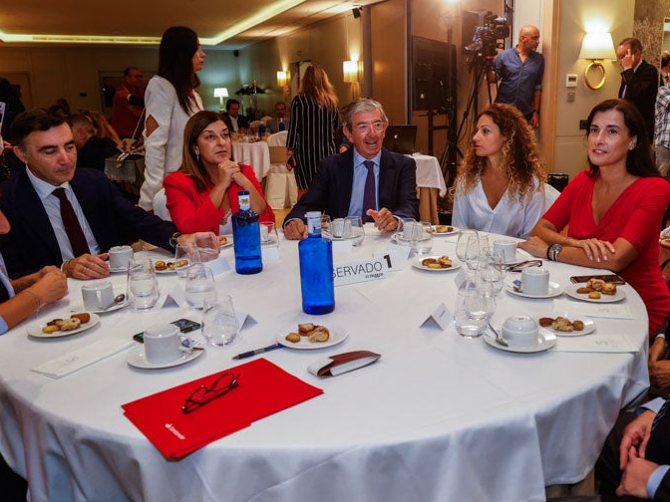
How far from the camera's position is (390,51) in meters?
11.7

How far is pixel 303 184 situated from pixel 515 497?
543 cm

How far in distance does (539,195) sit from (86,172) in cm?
228

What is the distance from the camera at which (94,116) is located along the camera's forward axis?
267 inches

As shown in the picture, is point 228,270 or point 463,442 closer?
point 463,442

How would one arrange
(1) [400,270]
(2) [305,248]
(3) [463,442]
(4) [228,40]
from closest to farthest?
(3) [463,442] → (2) [305,248] → (1) [400,270] → (4) [228,40]

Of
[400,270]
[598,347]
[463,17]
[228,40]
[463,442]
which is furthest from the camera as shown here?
[228,40]

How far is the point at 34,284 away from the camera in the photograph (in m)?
2.04

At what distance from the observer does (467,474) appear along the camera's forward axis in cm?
114

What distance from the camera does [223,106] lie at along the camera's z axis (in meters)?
22.0

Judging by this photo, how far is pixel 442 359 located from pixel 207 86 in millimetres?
23577

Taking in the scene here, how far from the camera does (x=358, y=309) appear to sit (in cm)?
187

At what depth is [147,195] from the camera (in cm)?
420

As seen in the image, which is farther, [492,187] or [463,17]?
[463,17]

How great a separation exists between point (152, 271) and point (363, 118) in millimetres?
1882

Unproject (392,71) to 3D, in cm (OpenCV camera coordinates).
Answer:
(110, -329, 1176)

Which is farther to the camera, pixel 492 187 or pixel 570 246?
pixel 492 187

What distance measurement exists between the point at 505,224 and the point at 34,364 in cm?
246

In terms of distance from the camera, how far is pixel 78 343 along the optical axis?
168 centimetres

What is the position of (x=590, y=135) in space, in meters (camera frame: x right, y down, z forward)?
(1.12, -0.50, 2.70)

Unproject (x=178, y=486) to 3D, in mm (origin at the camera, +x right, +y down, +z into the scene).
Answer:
(-284, 435, 1123)

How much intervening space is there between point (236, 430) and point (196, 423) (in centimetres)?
9

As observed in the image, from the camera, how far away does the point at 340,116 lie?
7.79 metres
